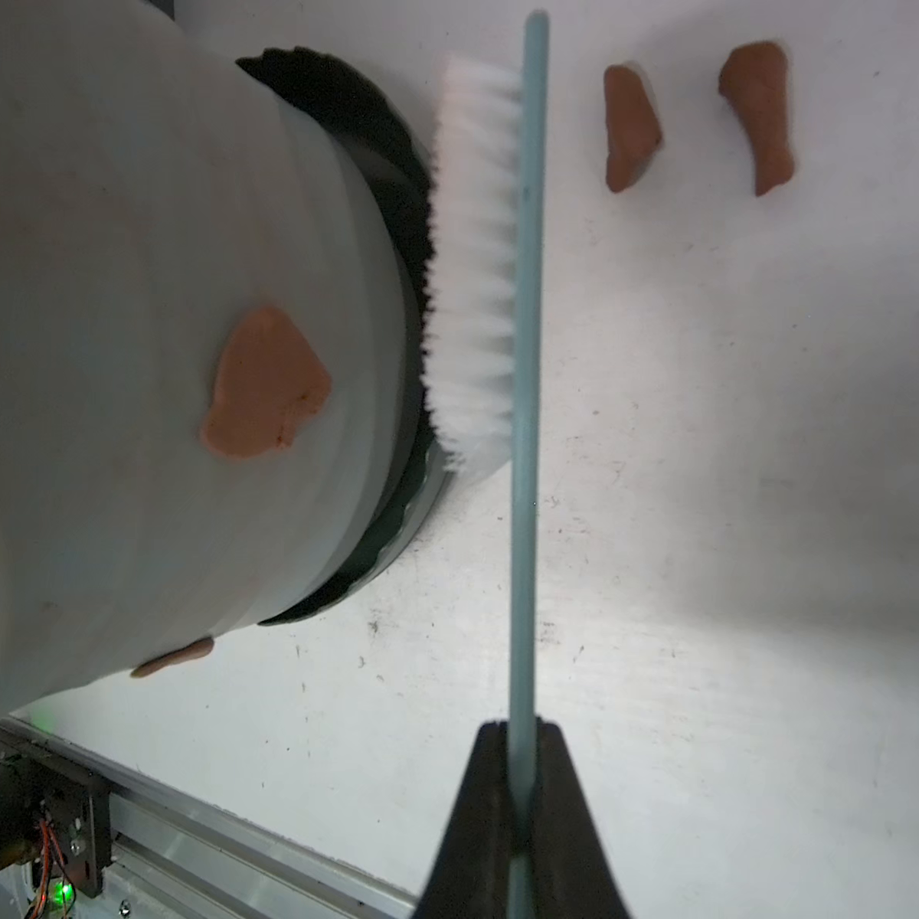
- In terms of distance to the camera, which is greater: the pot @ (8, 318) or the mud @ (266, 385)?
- The mud.
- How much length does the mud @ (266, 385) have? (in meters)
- ~0.039 m.
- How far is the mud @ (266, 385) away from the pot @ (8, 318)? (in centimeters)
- ~5.2 cm.
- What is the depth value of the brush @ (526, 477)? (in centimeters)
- ~7.8 cm.
